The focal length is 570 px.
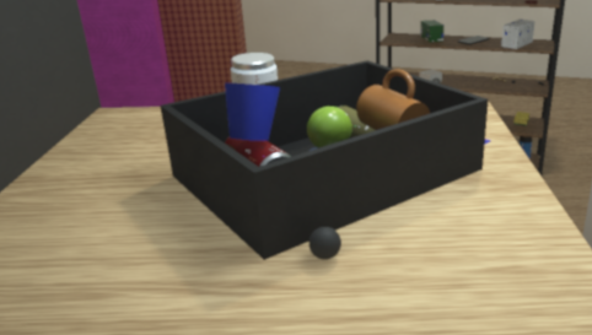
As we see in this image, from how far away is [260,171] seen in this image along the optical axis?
0.659 meters

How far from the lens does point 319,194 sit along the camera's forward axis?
0.719m

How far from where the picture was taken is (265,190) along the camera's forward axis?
672 mm

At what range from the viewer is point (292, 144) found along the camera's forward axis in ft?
3.354

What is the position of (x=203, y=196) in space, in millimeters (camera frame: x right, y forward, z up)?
(-131, 839, -42)

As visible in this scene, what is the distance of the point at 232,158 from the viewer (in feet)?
2.296

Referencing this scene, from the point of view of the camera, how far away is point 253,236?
714 millimetres

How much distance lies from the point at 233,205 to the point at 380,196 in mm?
199

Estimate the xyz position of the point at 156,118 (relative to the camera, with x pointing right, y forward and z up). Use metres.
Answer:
(-0.279, 1.194, 0.100)

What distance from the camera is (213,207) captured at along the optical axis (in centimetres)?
81.5

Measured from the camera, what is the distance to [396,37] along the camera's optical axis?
8.399 ft

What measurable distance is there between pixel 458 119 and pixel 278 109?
12.73 inches

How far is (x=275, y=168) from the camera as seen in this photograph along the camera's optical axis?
0.669 m

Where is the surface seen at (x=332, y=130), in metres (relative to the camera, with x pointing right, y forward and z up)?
(0.054, 0.838, 0.055)
